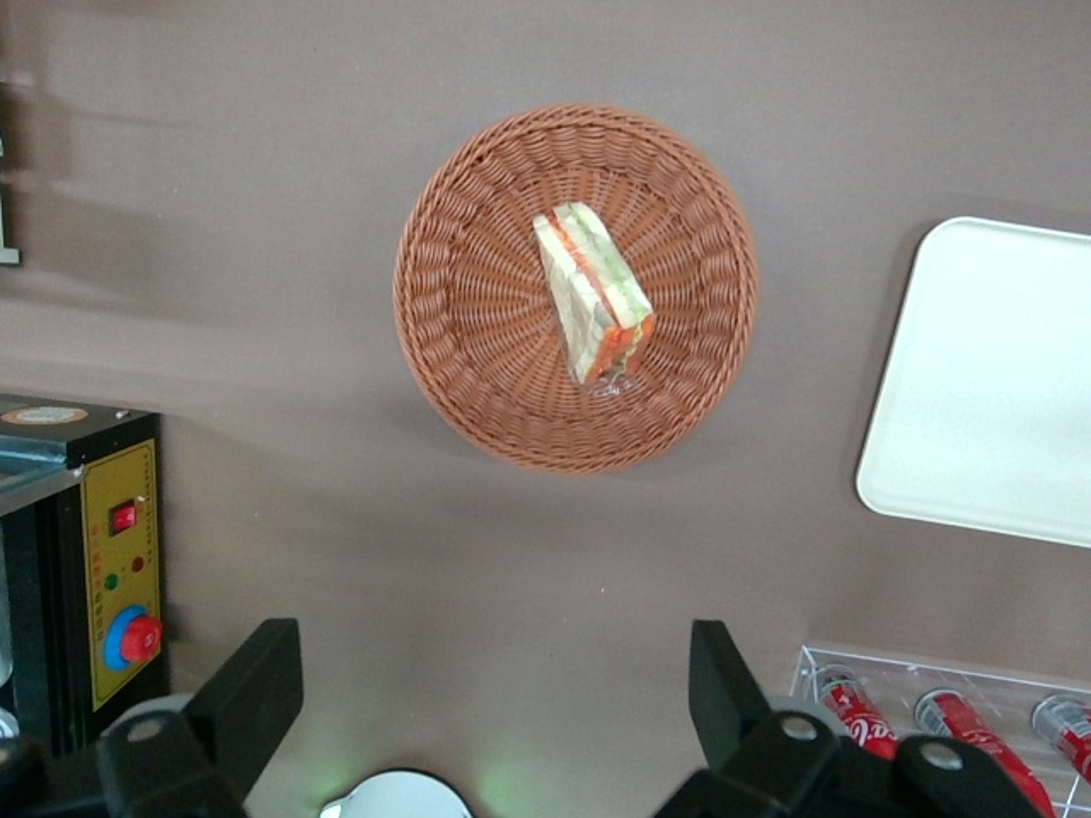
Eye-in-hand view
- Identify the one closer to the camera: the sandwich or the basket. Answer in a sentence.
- Comparing the sandwich and the basket, the smaller distance from the camera belongs to the sandwich.
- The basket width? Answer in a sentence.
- The real-world width of the basket is close to 11.6 inches.
